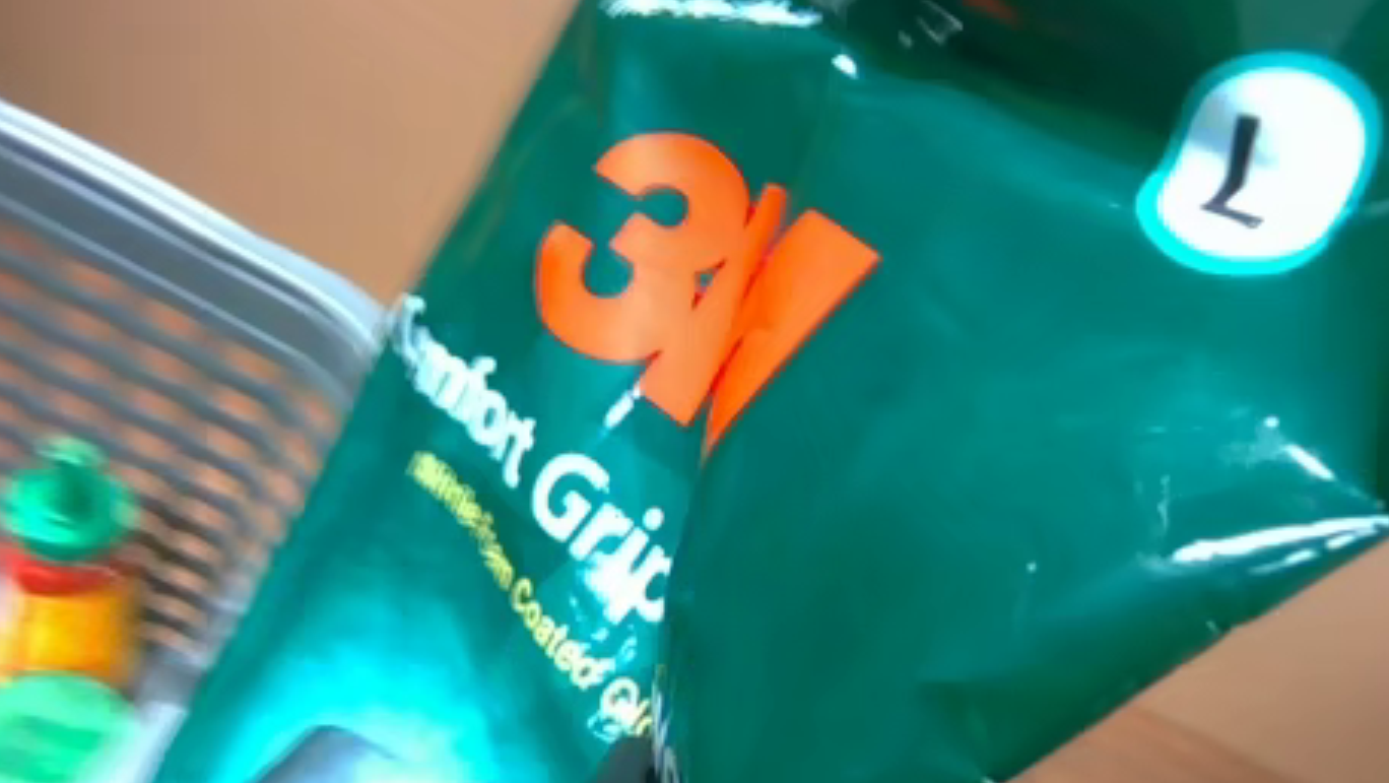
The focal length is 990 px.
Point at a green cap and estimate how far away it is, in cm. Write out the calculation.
Location: (68, 507)
Edges: (33, 470), (111, 548)
Span in pixels = sqrt((111 - 33)**2 + (548 - 470)**2) = 110 px
Actual span ~ 4.0 cm
Distance from the camera = focal length * actual span / span in pixels = 990 * 4.0 / 110 = 36.0 cm
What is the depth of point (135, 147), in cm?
71.8
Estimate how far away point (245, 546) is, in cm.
44.4
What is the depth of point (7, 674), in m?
0.403
